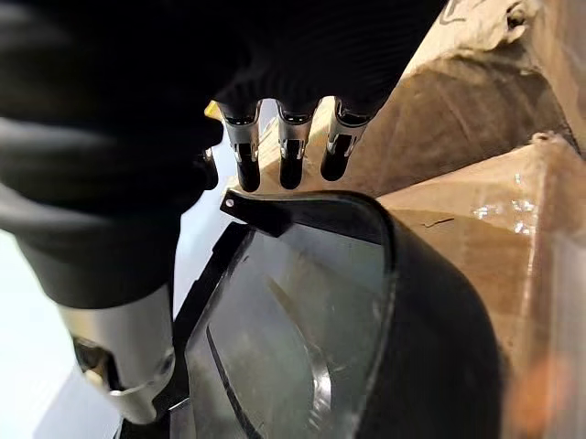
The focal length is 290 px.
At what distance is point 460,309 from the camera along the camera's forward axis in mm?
70

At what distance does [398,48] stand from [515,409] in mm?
104

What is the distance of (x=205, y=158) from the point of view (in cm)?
7.6

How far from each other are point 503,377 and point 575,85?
0.509 feet

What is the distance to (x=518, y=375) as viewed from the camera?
3.44 inches

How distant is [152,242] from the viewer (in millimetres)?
61

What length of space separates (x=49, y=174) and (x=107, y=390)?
61 mm

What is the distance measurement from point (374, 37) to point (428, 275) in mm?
54

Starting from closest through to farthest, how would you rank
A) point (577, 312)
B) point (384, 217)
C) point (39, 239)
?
point (39, 239), point (384, 217), point (577, 312)

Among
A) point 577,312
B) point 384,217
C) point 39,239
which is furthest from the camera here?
point 577,312

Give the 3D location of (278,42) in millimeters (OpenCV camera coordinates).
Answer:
(0, -40, 60)

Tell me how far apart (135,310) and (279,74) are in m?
0.066

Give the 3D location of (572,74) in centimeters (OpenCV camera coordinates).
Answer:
(14.5, -7.9, 14.0)

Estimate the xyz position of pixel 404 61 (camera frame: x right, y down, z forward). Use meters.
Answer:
(0.032, -0.044, 0.074)

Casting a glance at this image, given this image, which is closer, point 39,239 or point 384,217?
point 39,239

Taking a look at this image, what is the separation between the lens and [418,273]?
0.211ft

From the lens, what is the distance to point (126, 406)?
8.5 centimetres

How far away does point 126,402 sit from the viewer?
0.083 m

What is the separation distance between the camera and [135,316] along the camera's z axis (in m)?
0.069

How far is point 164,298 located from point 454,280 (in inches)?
2.92

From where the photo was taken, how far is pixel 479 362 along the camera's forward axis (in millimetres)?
68
